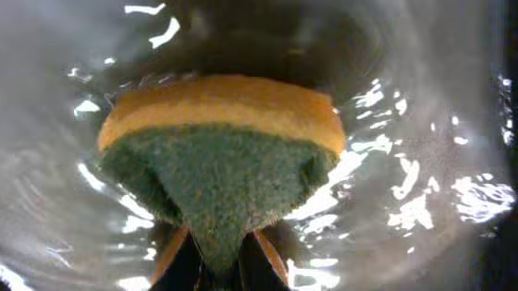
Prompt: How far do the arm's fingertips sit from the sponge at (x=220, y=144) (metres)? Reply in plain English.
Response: The distance from the fingertips to the sponge at (x=220, y=144) is 0.037 m.

